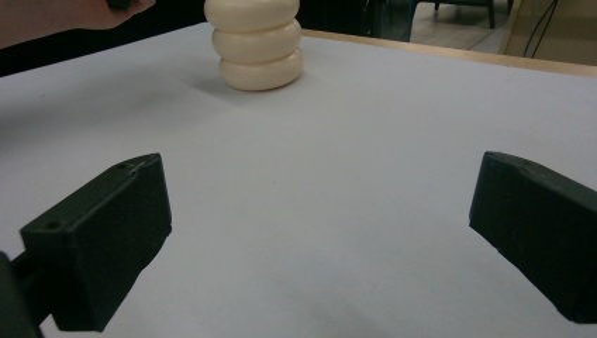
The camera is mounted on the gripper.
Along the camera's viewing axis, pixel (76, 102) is 37.8 cm out.
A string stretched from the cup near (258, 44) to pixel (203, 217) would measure 19.9 cm.
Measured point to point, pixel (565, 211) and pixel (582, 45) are 154.7 cm apart.
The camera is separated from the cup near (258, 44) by 31.6 cm.
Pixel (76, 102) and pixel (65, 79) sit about 11.2 cm from each other.
